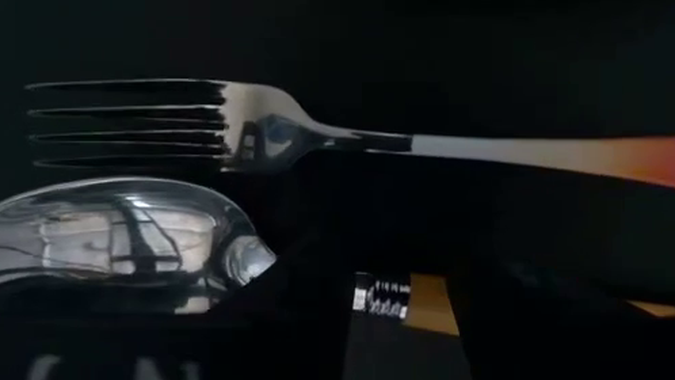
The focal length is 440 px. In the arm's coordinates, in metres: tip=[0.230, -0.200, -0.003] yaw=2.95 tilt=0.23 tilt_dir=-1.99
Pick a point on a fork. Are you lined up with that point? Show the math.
Fork: pixel (334, 141)
Spot straight below the gripper: (403, 227)
Error right in the image ~ -0.017 m
Error up in the image ~ 0.023 m
Image right, in the arm's axes = (cos(yaw), sin(yaw)) = (cos(2.95), sin(2.95)) = (-0.982, 0.190)
Image up, in the arm's axes = (-sin(yaw), cos(yaw)) = (-0.190, -0.982)
Move = error right * image right + error up * image up = -0.017 * (-0.982, 0.190) + 0.023 * (-0.190, -0.982) = (0.012, -0.026) m
Target = tip + move = (0.230, -0.200) + (0.012, -0.026) = (0.242, -0.226) m
Length of the move = sqrt(0.012**2 + (-0.026)**2) = 0.029 m
Lined up (within 0.02 m)? 0.029 >= 0.02, so no
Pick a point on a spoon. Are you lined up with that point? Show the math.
Spoon: pixel (99, 244)
Spot straight below the gripper: (403, 227)
Error right in the image ~ -0.075 m
Error up in the image ~ -0.001 m
Image right, in the arm's axes = (cos(yaw), sin(yaw)) = (cos(2.95), sin(2.95)) = (-0.982, 0.190)
Image up, in the arm's axes = (-sin(yaw), cos(yaw)) = (-0.190, -0.982)
Move = error right * image right + error up * image up = -0.075 * (-0.982, 0.190) + (-0.001) * (-0.190, -0.982) = (0.074, -0.013) m
Target = tip + move = (0.230, -0.200) + (0.074, -0.013) = (0.304, -0.213) m
Length of the move = sqrt(0.074**2 + (-0.013)**2) = 0.075 m
Lined up (within 0.02 m)? 0.075 >= 0.02, so no
